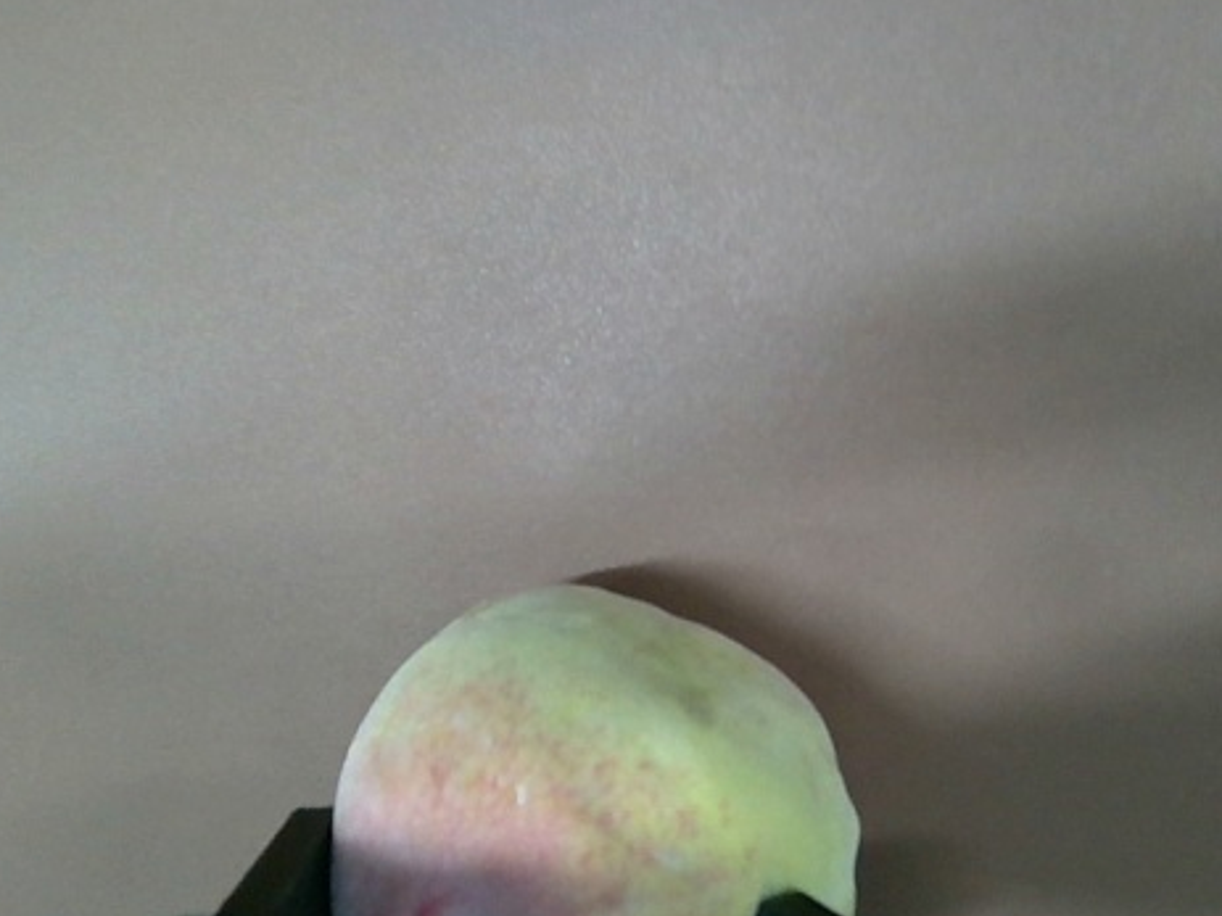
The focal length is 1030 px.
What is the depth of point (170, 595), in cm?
21.6
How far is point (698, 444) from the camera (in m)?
0.17
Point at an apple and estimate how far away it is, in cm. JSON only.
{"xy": [584, 785], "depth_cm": 12.6}
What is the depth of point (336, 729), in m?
0.21
